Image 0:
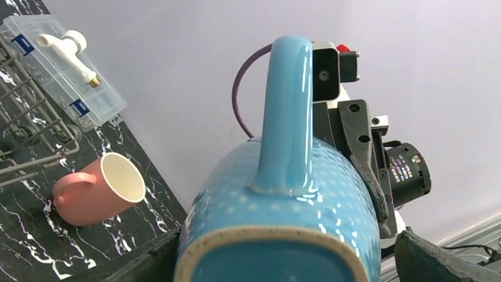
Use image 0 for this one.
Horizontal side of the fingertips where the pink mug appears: left
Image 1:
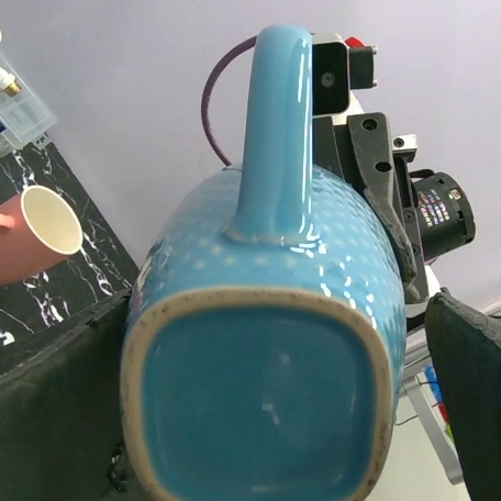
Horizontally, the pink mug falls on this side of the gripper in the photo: left
